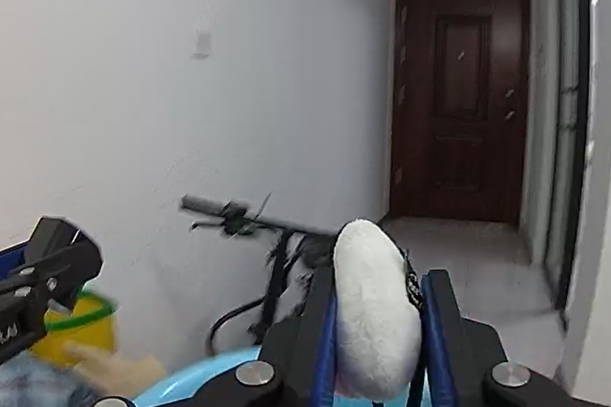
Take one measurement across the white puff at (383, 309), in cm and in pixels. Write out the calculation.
Physical span ~ 1.8 cm
Edge pixels: (337, 311), (416, 308)
Span in pixels = sqrt((416 - 337)**2 + (311 - 308)**2) = 79 px
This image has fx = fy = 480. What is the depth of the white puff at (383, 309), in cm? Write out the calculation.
Distance from the camera = focal length * physical span / span in pixels = 480 * 1.8 / 79 = 10.9 cm
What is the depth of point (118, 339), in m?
1.050
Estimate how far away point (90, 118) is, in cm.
95.7
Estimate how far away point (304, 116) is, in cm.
228.5
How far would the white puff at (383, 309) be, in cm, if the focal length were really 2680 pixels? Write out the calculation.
Distance from the camera = focal length * physical span / span in pixels = 2680 * 1.8 / 79 = 61.1 cm
